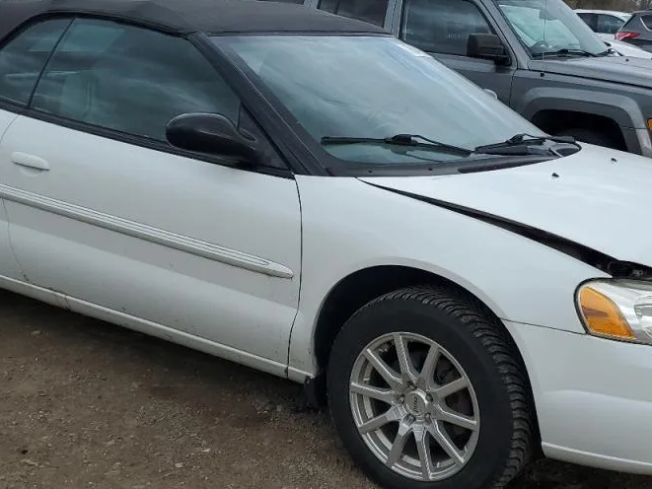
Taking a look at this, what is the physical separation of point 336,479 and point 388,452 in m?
0.24

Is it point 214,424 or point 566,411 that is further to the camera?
point 214,424

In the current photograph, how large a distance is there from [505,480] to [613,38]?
1510cm

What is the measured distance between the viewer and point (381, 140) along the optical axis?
3883mm

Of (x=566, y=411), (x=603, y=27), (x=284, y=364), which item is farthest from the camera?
(x=603, y=27)

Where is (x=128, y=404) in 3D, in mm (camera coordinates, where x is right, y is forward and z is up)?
(-793, 4257, -645)

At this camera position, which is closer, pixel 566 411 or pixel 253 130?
pixel 566 411

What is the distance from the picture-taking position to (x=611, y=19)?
81.1 feet

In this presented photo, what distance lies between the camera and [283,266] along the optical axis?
3.69 m

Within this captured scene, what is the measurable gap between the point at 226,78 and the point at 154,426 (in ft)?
4.46

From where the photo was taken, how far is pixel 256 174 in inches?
148

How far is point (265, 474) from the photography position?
146 inches

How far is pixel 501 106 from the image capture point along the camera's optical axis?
15.5ft

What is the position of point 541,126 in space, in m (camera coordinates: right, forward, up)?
(1.63, 7.91, 0.89)

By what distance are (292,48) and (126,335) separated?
1641 millimetres

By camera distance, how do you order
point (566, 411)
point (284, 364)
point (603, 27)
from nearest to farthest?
point (566, 411)
point (284, 364)
point (603, 27)

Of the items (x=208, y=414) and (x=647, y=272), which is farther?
(x=208, y=414)

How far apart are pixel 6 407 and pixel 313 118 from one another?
1680mm

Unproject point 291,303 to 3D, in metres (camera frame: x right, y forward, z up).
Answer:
(-0.12, 3.71, -0.21)

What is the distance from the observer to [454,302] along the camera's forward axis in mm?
3338

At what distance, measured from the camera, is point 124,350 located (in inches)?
190

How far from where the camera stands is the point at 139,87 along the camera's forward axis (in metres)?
4.21

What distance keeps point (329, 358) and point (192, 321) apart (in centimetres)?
64
